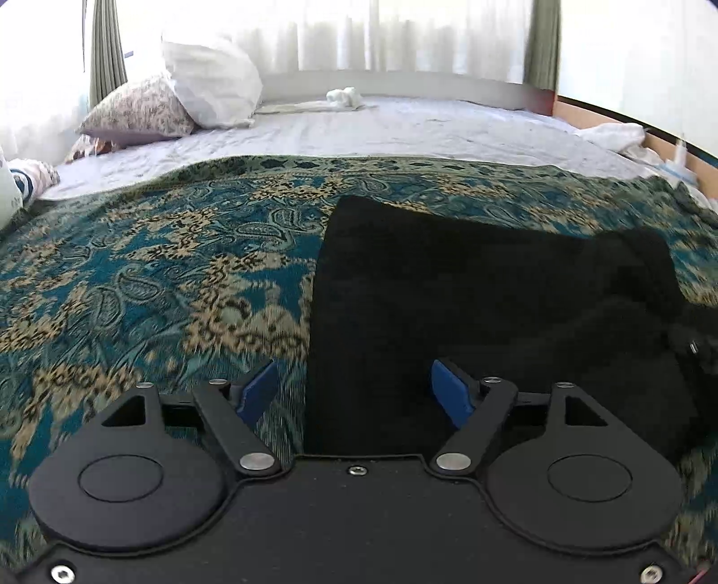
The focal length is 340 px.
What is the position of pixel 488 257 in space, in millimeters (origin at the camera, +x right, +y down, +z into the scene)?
(97, -19, 233)

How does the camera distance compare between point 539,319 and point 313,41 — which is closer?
point 539,319

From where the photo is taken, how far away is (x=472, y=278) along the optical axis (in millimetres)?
221

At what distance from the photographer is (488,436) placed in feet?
0.219

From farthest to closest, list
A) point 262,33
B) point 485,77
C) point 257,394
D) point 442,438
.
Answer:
point 485,77, point 262,33, point 442,438, point 257,394

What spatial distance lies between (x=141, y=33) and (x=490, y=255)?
183.1cm

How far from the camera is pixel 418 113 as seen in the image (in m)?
0.977

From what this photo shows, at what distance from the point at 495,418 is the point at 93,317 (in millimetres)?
275

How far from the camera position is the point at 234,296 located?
0.228m

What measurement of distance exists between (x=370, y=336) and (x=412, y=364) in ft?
0.087

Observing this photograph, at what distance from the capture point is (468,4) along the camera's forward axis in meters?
1.130

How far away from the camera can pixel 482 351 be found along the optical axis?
0.178m

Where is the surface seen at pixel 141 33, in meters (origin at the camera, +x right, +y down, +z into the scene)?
(-1.043, -1.215, 1.024)

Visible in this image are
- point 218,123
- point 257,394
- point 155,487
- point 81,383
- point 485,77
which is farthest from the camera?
point 485,77

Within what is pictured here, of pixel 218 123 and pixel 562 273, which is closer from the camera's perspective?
pixel 562 273

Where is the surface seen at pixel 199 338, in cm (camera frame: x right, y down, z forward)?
(-9.9, 3.4, 19.4)

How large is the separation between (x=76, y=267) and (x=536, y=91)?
1912 millimetres

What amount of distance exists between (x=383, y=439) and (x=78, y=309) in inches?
10.24

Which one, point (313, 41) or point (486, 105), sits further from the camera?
point (486, 105)

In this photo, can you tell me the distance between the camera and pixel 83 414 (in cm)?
13.7

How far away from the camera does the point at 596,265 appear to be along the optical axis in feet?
0.716

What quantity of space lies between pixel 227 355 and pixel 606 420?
0.604 feet

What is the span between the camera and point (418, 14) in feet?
3.848
